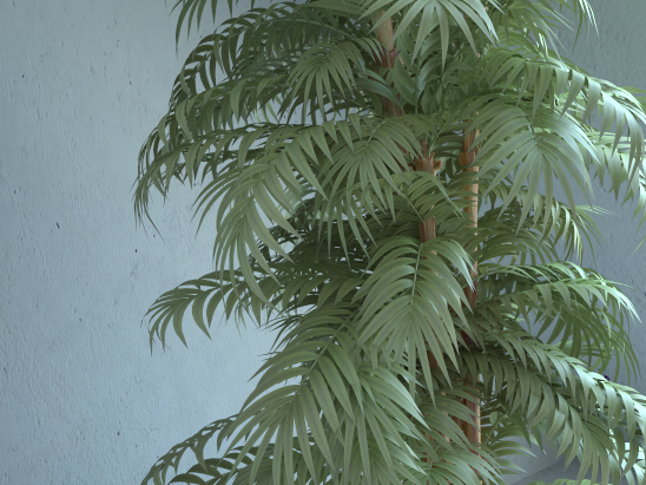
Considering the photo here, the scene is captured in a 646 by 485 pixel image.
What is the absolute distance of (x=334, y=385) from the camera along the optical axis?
1311 millimetres

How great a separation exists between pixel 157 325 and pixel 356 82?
47 cm

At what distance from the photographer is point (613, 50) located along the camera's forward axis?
232 cm

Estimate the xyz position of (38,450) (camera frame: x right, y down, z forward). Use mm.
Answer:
(-642, 468, 2379)

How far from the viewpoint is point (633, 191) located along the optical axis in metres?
1.35

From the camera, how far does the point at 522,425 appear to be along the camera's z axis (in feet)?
5.44

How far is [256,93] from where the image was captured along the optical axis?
5.18 feet

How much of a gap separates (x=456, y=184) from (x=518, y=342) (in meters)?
0.27

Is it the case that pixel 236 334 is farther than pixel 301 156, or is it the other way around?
pixel 236 334

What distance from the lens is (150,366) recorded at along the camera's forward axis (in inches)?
101

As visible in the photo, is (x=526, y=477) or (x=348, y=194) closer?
(x=348, y=194)

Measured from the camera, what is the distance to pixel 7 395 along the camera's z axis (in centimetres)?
233

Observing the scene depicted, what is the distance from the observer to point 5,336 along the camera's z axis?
91.4 inches

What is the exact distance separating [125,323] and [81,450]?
309 mm

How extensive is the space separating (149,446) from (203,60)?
1221mm

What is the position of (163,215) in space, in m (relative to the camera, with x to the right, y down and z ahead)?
(-0.39, -0.07, 2.58)

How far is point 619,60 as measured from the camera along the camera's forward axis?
2335 millimetres

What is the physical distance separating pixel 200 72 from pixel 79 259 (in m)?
0.87

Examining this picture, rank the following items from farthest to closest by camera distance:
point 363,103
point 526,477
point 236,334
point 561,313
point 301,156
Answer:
point 526,477
point 236,334
point 561,313
point 363,103
point 301,156

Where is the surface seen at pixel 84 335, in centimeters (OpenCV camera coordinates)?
(-55, 22, 245)

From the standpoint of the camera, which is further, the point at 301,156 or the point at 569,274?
the point at 569,274

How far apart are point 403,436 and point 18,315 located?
1185 millimetres

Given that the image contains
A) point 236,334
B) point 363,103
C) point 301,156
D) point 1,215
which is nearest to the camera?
point 301,156
